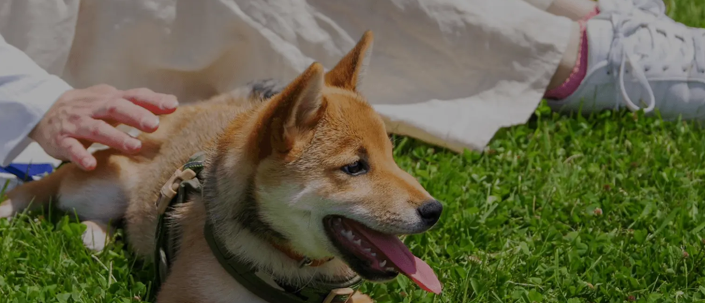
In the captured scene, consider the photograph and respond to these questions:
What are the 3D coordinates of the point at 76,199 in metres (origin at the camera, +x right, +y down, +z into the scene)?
(-1.08, 0.19, 3.72)

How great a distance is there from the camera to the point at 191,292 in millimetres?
2980

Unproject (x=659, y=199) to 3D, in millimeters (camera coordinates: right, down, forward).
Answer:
(1247, 193, 3831)

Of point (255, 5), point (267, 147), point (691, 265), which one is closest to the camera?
point (267, 147)

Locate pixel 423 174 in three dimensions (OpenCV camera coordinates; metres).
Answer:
(0.30, 0.10, 4.01)

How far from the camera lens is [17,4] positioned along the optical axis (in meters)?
3.82

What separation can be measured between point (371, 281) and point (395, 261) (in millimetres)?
94

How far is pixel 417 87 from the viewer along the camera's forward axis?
4271mm

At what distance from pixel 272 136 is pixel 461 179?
4.65 ft

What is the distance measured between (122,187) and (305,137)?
1.18 metres

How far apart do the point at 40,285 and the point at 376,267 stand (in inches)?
51.0

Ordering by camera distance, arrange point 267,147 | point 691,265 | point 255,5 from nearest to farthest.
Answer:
point 267,147
point 691,265
point 255,5

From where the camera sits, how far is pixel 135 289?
324 centimetres

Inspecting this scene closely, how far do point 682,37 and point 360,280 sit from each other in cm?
234

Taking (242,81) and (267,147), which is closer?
(267,147)

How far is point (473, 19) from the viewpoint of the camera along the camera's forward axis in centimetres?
415

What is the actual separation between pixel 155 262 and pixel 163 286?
16cm

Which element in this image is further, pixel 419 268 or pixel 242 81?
pixel 242 81

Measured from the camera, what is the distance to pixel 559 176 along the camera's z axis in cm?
400

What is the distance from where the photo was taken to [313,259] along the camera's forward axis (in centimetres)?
292

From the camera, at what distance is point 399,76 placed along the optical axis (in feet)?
13.9

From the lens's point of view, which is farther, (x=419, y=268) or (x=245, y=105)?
(x=245, y=105)

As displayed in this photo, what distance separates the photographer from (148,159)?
3.71 m
